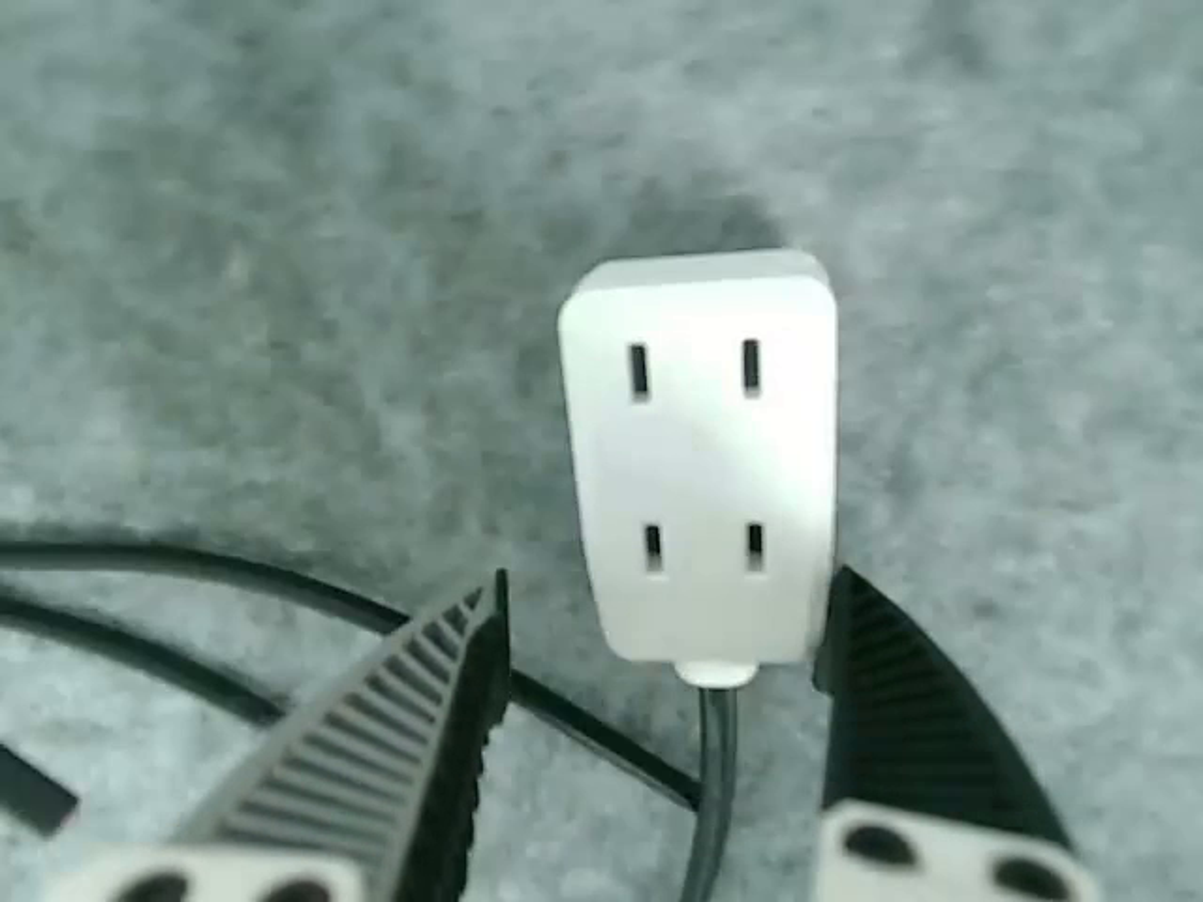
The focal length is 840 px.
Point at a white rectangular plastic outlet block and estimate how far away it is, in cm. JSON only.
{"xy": [700, 357], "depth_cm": 9.3}
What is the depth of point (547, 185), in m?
0.105
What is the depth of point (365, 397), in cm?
11.6
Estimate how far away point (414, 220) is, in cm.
10.7
